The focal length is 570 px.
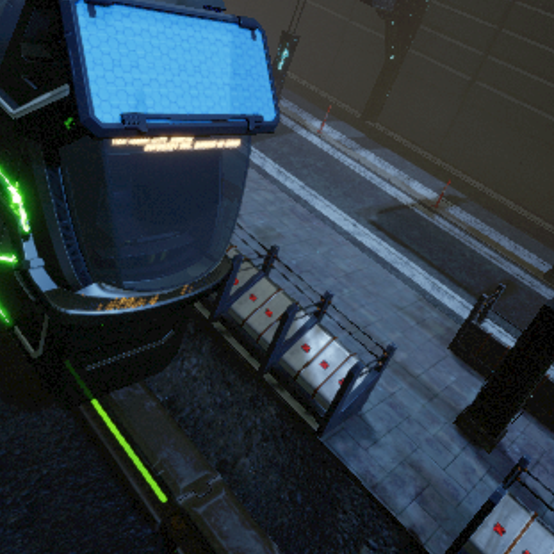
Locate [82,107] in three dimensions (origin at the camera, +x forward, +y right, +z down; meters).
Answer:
(4.78, -1.69, -1.48)

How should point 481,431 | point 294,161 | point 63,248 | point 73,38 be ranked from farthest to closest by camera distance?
1. point 294,161
2. point 481,431
3. point 63,248
4. point 73,38

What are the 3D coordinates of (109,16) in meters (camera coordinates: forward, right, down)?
(4.98, -1.54, -2.41)

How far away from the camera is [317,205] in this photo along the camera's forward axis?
46.4 ft

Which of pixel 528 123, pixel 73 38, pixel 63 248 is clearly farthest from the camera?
pixel 528 123

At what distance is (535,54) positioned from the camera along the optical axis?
18212mm

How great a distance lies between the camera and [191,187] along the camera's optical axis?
750 cm

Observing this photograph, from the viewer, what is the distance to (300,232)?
41.5ft

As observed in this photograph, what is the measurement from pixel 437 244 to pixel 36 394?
401 inches

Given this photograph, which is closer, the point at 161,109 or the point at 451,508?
the point at 161,109

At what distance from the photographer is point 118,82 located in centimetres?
504

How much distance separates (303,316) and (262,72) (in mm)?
3579

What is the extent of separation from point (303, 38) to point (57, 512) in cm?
2209

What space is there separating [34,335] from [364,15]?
1967cm

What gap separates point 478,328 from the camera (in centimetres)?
1046

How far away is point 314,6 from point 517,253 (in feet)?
46.1

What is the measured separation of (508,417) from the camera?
28.2 ft

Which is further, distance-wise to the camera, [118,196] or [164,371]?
[164,371]

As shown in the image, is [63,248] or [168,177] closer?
[63,248]

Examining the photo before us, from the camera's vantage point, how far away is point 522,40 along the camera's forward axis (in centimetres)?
1834

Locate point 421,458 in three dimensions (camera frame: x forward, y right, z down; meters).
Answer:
(8.40, 2.02, 2.49)

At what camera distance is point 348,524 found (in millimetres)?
7661

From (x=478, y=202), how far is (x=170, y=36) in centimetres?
1523
